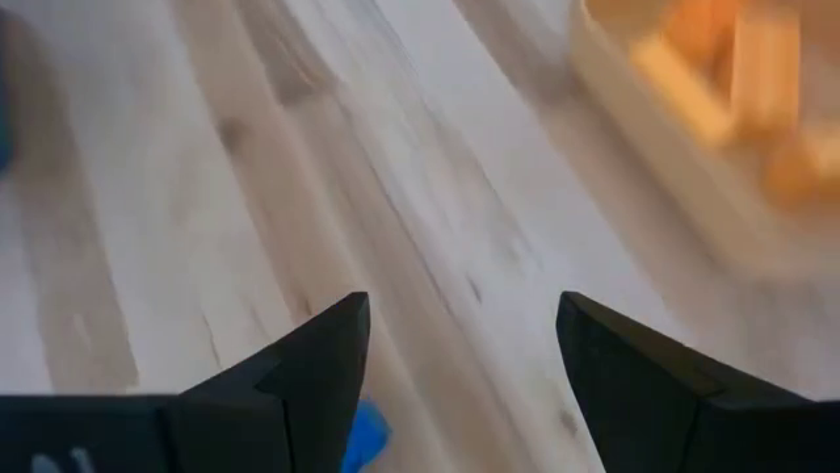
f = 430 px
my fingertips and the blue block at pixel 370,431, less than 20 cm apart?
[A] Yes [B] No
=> A
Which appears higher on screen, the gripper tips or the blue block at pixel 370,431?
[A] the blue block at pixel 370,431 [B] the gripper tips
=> B
